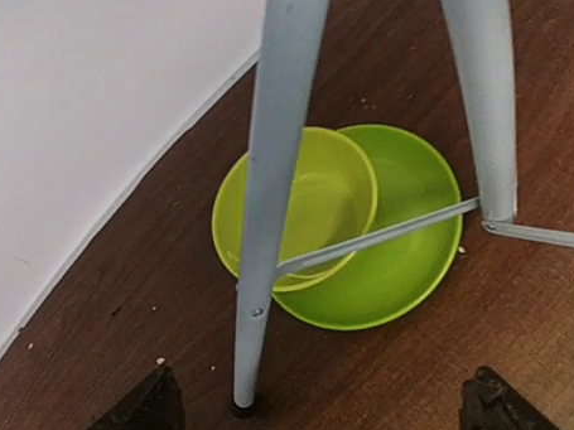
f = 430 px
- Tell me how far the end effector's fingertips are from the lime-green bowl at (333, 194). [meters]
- ~0.215 m.
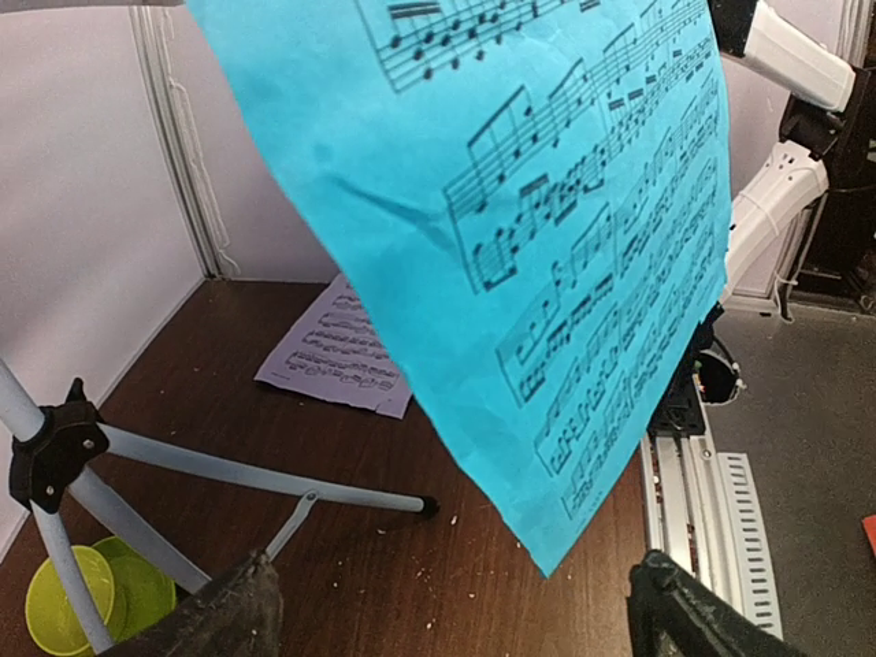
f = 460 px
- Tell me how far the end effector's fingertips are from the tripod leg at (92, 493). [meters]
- ~0.211 m.
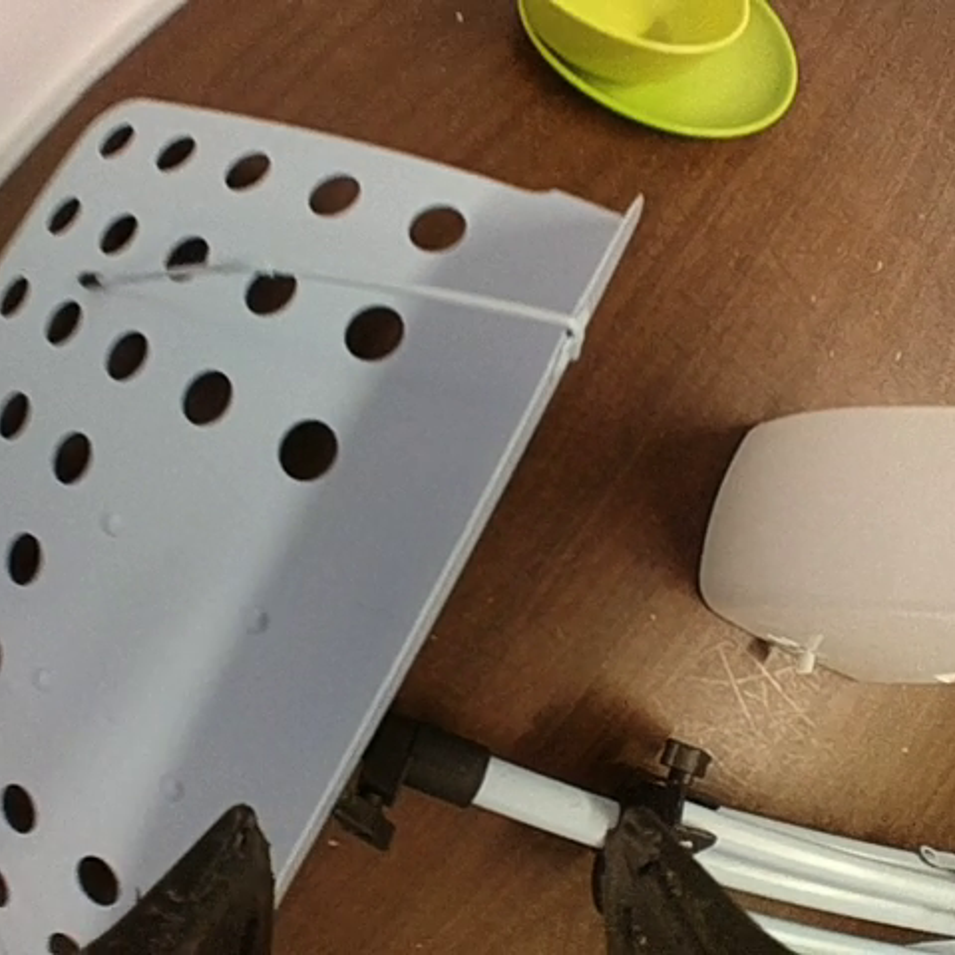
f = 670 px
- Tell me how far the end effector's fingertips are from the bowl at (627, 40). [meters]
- ~0.283 m.
